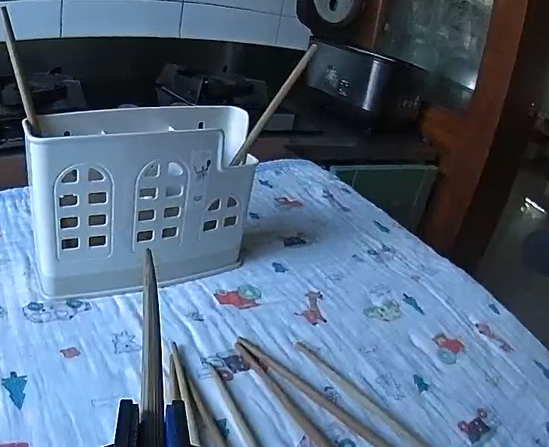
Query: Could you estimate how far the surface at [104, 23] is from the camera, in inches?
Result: 42.1
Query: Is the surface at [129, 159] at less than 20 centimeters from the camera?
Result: no
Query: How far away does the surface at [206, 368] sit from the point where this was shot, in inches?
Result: 12.7
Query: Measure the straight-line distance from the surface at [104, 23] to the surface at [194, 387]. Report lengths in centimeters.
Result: 106.1
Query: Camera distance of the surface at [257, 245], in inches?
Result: 19.6
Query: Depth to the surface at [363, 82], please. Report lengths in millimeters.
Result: 1116
